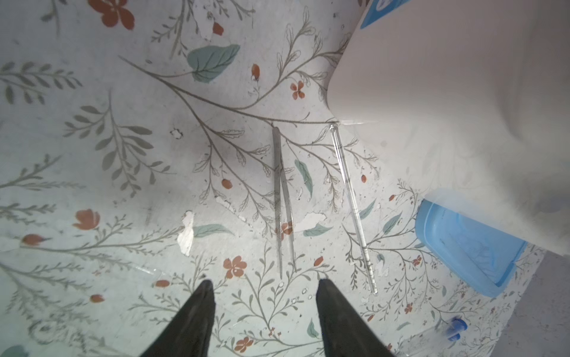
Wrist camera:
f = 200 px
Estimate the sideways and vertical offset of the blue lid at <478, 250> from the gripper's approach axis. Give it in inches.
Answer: To line the gripper up with the blue lid at <478, 250> in its own frame, it should move 12.1 inches to the right and 5.2 inches down.
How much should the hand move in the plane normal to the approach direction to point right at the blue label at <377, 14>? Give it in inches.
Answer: It's 2.7 inches to the right and 4.6 inches up in the gripper's frame.
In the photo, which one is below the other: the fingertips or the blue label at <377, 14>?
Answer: In the photo, the fingertips are below the blue label at <377, 14>.
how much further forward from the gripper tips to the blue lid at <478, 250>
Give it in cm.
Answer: Roughly 14.9 centimetres.
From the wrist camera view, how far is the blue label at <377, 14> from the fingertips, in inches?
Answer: Something like 6.4 inches.
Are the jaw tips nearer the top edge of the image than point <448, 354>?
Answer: Yes.
